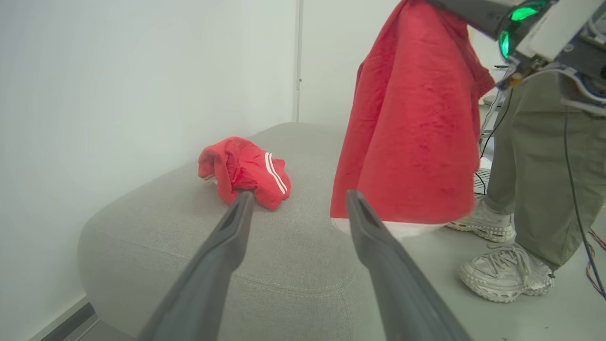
Q1. In this image, which is closer: the spot at pixel 433,270 or the spot at pixel 258,250?
A1. spot at pixel 258,250

Q2. Is the spot at pixel 142,252 at a shallower depth than the spot at pixel 436,252? (yes/no)
A2. yes

Q3. How far into the scene is the spot at pixel 526,156, counting from the camera in millimetres? Roughly is fine.
A3. 549

Q4. Does the camera see the spot at pixel 285,116 from a shorter distance than the spot at pixel 97,258? (yes/no)
A4. no

